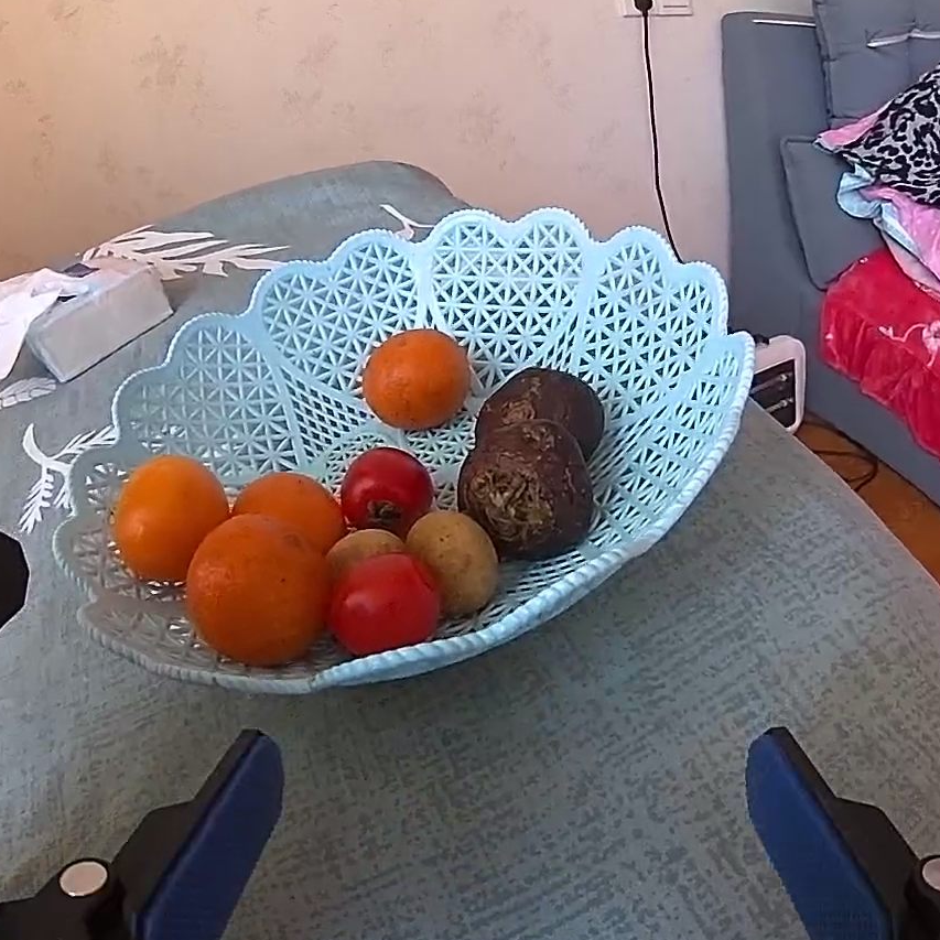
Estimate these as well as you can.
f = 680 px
I want the one farther from the camera, the small red fruit @ x=384, y=605 or the light blue lattice basket.
I think the light blue lattice basket.
The dark brown fruit @ x=525, y=490 width?
36 mm
